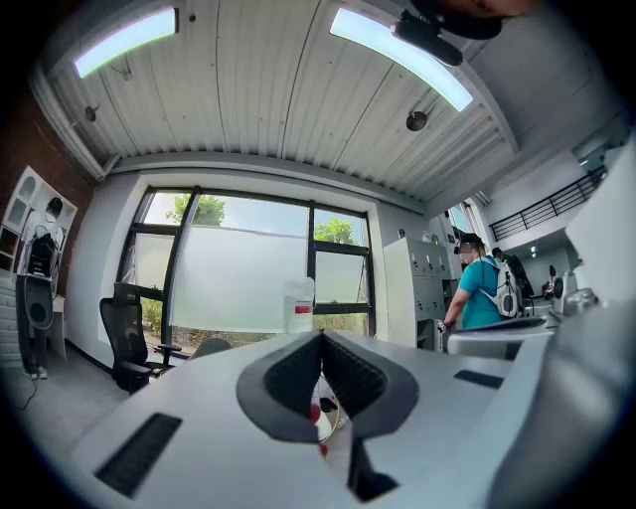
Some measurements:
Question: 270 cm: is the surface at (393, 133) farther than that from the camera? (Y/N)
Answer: N

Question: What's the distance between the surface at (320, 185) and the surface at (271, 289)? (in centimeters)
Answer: around 143.2 cm

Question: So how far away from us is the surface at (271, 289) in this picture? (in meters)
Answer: around 1.633 m

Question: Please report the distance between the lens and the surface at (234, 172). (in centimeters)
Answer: around 153.0 cm

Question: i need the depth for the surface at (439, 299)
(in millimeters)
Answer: around 1425 mm

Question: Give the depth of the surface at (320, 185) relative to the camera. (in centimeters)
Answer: around 184.1 cm

